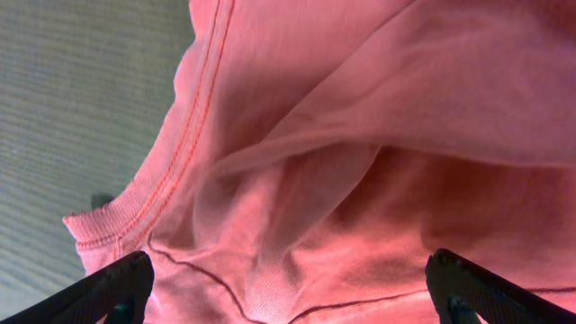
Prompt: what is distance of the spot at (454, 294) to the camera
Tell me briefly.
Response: The spot at (454, 294) lies at roughly 8.2 centimeters from the camera.

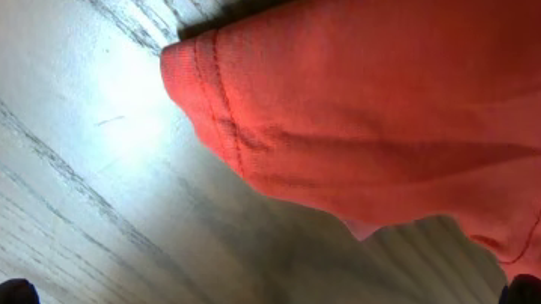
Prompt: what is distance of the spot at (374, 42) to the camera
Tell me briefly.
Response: The spot at (374, 42) lies at roughly 15.3 centimeters from the camera.

